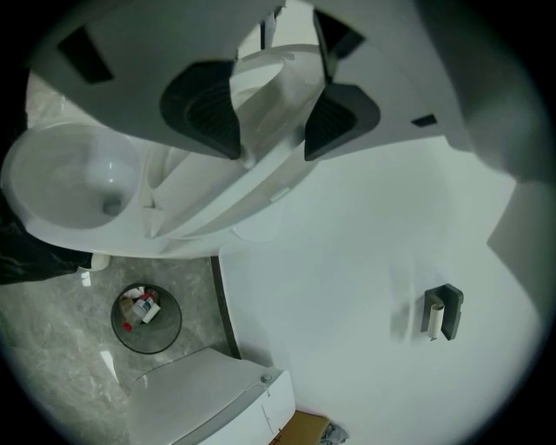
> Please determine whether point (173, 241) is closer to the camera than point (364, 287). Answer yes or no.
Yes.
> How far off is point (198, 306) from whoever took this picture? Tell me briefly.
61.2 cm, roughly.
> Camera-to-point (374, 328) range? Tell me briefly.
About 32.3 cm from the camera.
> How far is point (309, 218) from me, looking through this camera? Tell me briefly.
Somewhere near 48.8 cm.
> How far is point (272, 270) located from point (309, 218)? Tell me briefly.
Just about 27.8 cm.
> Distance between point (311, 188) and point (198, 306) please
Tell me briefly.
Best guess: 84.8 cm.
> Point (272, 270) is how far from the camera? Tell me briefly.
It's about 55.8 cm away.
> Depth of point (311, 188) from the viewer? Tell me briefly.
Somewhere near 49.0 cm.
